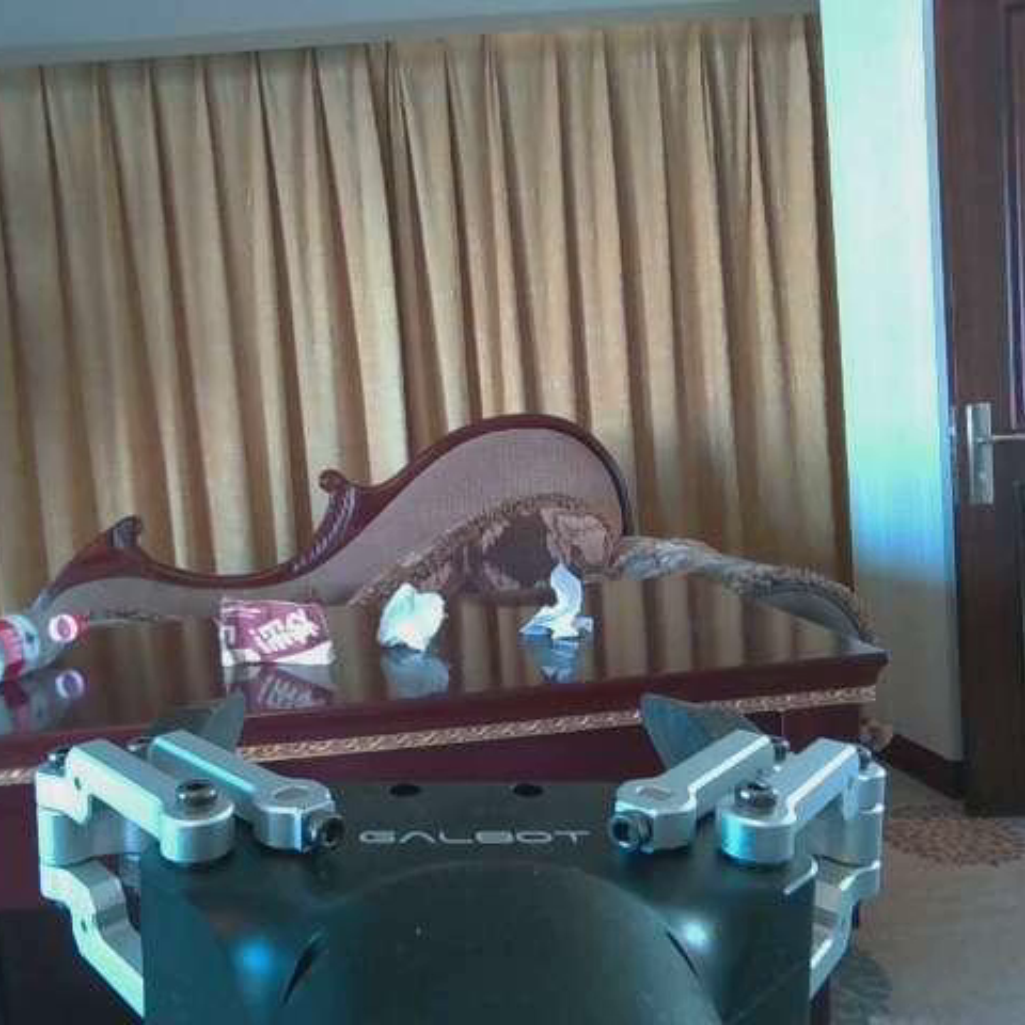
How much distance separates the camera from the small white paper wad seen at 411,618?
33.1 in
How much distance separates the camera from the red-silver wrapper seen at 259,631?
32.3 in
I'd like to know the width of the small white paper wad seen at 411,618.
2.4 in
